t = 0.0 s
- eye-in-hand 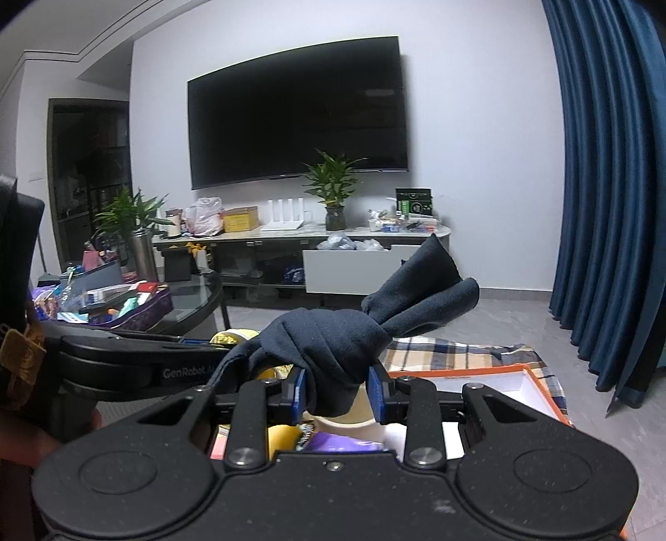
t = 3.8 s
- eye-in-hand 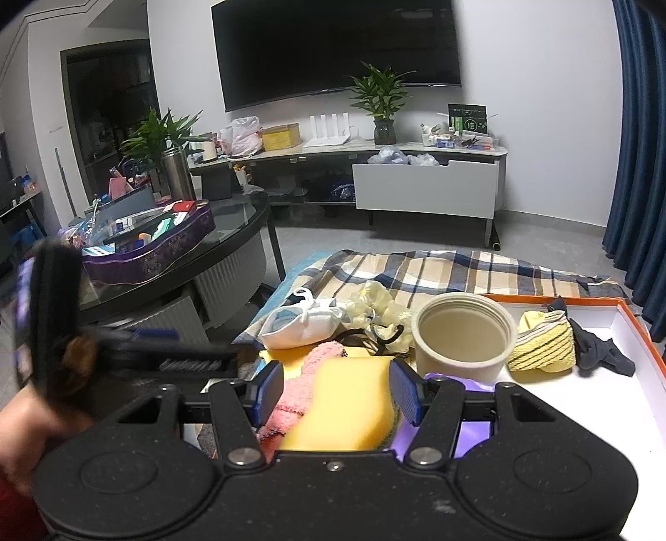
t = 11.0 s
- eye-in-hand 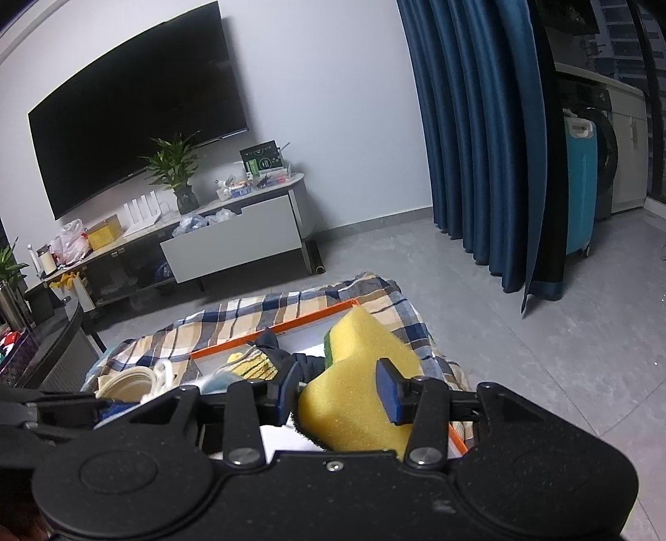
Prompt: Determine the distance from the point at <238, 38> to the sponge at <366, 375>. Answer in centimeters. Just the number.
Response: 176.9

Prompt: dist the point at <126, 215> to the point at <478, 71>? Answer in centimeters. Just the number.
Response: 187.3

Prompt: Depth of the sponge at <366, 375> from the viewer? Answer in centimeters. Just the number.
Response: 13.2

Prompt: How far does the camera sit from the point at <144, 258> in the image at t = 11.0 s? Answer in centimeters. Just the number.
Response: 136.0

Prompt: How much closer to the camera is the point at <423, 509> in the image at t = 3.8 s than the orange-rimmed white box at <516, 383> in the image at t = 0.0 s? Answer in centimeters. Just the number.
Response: 36.8

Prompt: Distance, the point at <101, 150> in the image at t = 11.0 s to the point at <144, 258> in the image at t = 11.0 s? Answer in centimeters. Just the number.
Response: 72.6

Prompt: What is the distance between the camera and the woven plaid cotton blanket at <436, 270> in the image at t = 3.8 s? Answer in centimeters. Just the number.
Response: 48.7

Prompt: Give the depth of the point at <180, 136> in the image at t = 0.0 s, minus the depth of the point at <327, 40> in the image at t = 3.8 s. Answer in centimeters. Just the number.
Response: 60.0

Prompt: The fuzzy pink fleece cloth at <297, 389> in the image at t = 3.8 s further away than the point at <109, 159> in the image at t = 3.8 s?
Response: No.

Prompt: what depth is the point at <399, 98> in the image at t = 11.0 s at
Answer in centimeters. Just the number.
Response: 139.4

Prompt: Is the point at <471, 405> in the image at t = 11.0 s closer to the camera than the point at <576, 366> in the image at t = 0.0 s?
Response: Yes.

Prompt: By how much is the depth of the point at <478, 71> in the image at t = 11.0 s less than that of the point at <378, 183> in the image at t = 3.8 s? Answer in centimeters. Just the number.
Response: 47.1

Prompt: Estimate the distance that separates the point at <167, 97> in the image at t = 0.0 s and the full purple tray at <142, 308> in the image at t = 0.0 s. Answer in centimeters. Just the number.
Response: 210.4

